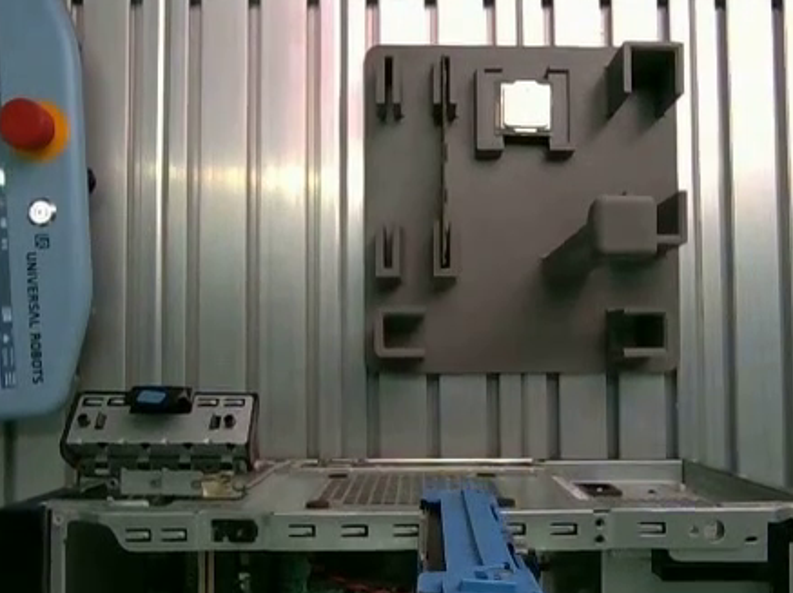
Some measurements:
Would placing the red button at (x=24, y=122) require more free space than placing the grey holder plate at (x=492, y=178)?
No
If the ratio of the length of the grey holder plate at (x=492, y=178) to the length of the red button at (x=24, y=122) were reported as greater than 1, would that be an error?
No
